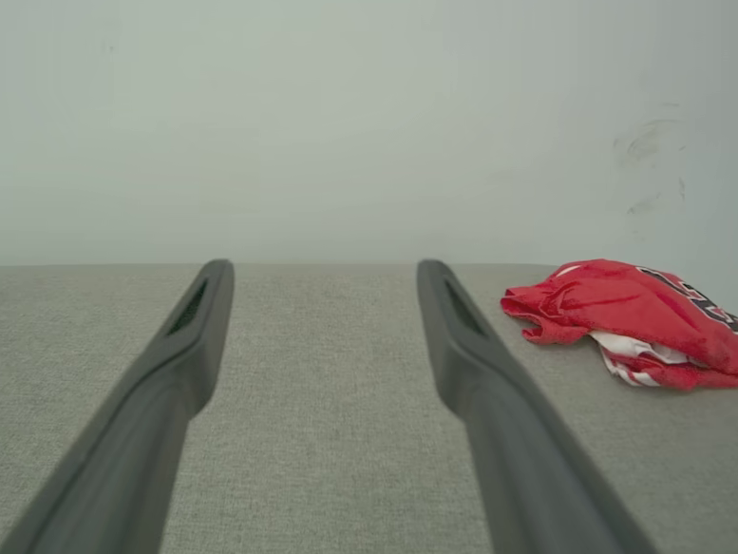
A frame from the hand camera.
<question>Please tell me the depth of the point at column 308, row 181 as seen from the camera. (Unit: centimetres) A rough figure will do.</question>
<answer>67</answer>
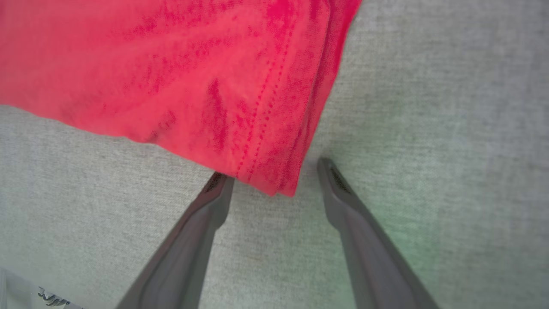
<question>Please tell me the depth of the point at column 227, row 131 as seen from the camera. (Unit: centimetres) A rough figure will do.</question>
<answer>9</answer>
